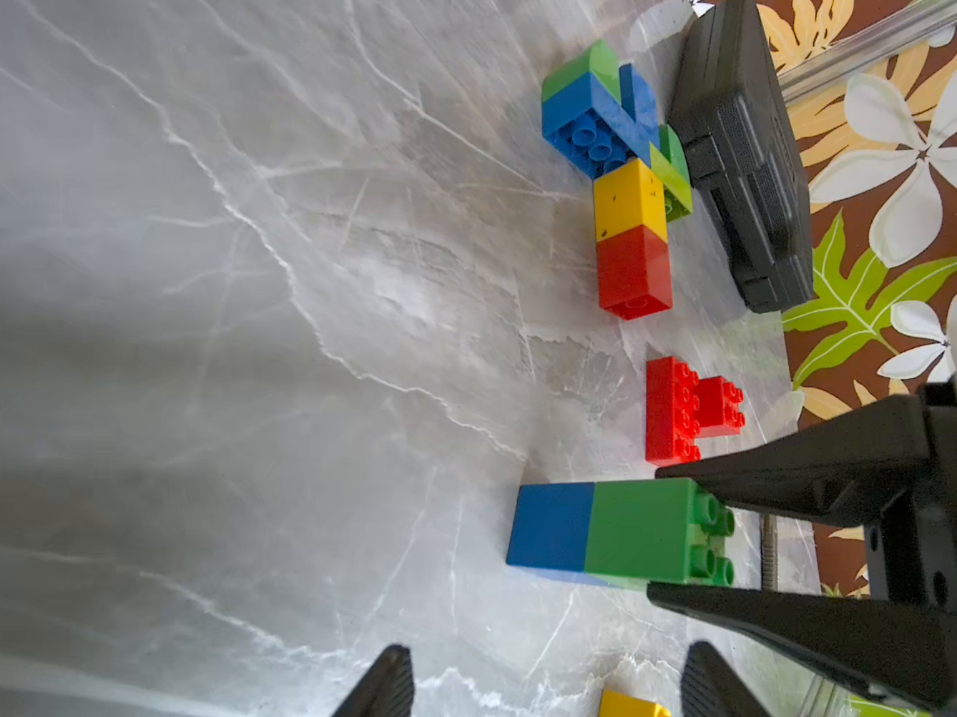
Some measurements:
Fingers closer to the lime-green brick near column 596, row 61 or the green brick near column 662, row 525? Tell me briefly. The green brick is closer.
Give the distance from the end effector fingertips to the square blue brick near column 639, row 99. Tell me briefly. Something like 29.7 centimeters.
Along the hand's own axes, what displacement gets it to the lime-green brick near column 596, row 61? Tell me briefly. Go 2.6 centimeters right, 12.3 centimeters up and 23.5 centimeters forward.
